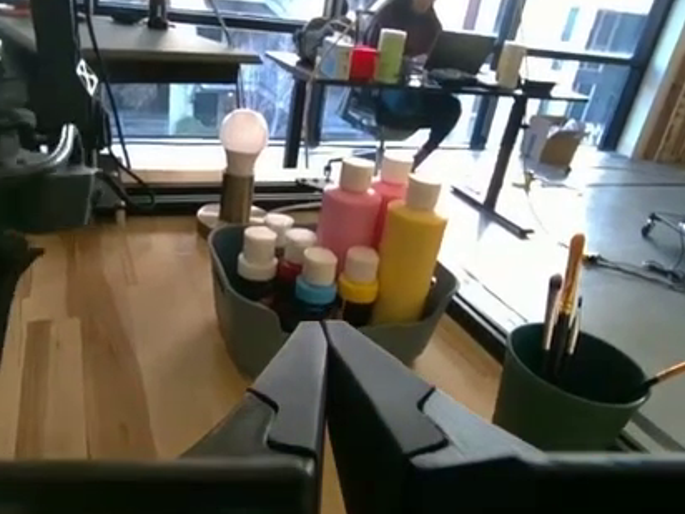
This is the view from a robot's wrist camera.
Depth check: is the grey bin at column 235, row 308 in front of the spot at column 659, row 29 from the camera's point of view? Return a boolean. true
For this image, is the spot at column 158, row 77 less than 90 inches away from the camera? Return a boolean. true
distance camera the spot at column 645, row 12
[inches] About 184.1 inches from the camera.
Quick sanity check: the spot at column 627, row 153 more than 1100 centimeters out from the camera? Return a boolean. false
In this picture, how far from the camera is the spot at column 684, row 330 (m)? Estimated at 2.532 meters.
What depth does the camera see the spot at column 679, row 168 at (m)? 5.126 meters.
